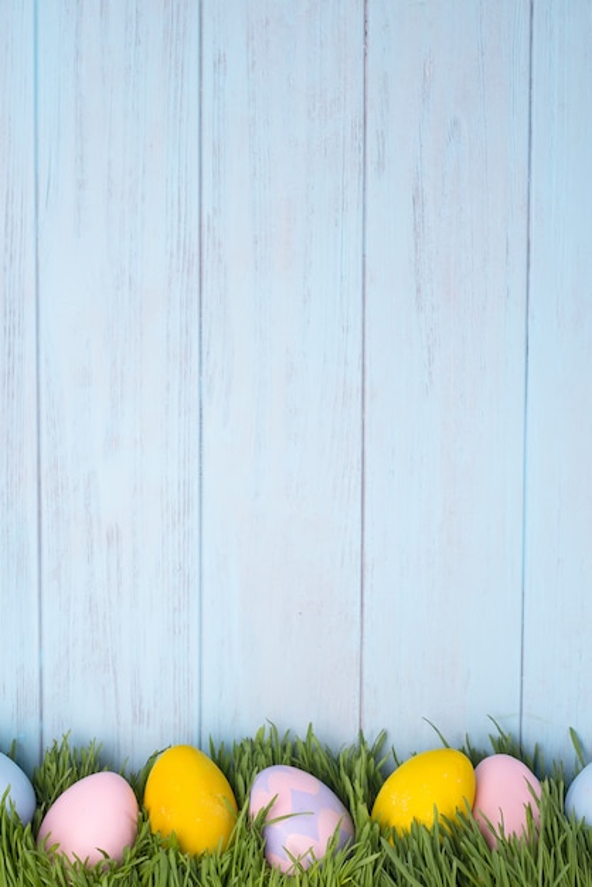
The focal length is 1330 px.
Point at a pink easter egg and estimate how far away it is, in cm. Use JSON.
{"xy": [92, 819], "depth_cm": 66.2}
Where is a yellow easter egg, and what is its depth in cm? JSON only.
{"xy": [190, 799], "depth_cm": 66.9}
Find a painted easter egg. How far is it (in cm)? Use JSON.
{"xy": [298, 816], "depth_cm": 66.1}
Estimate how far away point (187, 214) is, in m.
0.72
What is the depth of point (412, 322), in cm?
72.0
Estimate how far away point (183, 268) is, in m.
0.72
